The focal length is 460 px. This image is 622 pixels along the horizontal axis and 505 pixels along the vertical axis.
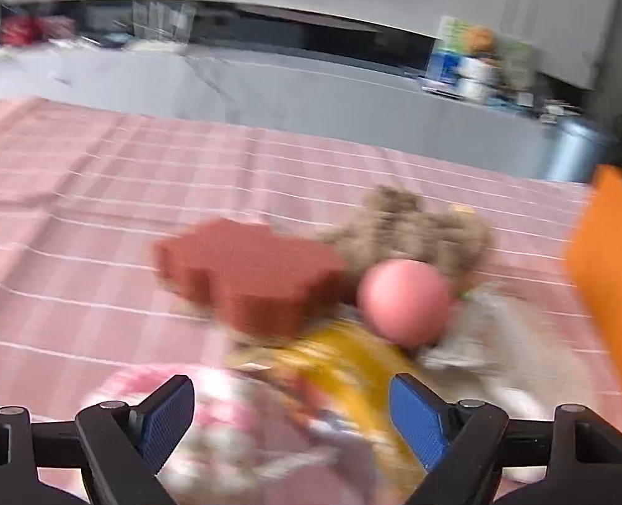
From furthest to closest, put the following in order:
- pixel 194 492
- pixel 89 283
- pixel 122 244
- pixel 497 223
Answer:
1. pixel 497 223
2. pixel 122 244
3. pixel 89 283
4. pixel 194 492

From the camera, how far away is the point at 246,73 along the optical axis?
145.2 centimetres

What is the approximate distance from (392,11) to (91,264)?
1.641 metres

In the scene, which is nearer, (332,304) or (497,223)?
(332,304)

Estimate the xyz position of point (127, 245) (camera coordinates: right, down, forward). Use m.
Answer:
(-0.139, -0.006, 0.334)

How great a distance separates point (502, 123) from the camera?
5.142ft

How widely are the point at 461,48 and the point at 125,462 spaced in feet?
6.071

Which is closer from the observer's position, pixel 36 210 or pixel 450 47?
pixel 36 210

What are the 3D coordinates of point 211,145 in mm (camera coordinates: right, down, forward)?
(-115, -126, 523)

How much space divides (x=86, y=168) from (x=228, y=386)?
334mm

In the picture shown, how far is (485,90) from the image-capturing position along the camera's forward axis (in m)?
1.604

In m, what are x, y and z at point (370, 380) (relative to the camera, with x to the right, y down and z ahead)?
(0.029, 0.060, 0.212)

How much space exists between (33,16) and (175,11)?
64.8 cm

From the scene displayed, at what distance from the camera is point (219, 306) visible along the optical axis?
249 millimetres

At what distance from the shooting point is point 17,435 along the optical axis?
0.072 metres

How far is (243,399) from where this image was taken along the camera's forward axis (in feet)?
0.618

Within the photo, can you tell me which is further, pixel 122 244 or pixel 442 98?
pixel 442 98

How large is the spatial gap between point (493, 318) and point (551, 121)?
1.673 metres

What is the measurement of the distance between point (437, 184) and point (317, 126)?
108.7cm

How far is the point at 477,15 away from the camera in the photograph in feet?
5.164

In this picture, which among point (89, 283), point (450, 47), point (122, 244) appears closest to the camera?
point (89, 283)

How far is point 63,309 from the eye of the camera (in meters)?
0.265

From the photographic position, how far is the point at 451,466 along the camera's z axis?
0.242 ft
